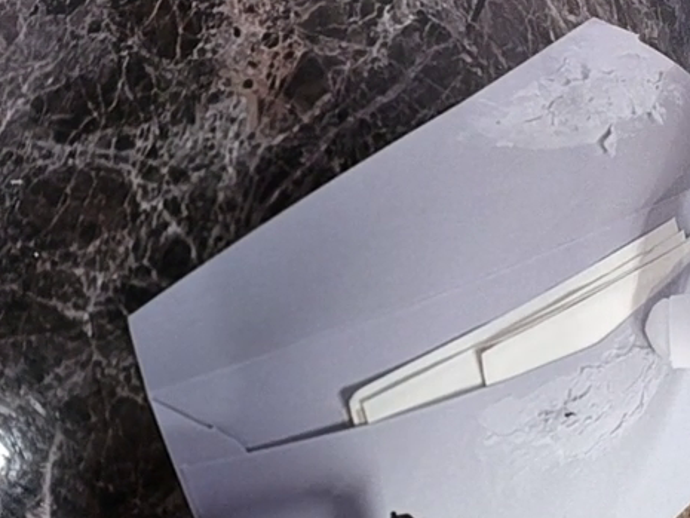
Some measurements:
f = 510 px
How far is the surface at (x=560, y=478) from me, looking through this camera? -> Roughly 12.0 cm.
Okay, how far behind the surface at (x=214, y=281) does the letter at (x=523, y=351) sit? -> Roughly 2.1 cm.
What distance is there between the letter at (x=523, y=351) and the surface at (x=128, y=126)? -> Roughly 10.1 cm.
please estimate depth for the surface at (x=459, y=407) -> Roughly 11.0 cm.
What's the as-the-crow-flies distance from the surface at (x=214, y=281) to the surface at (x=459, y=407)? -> Roughly 6.0 cm.
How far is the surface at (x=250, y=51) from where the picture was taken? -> Roughly 10.1 cm.
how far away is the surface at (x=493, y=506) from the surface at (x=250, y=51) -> Roughly 12.0 cm.
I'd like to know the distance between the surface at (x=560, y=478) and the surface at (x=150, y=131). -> Roughly 13.0 cm.
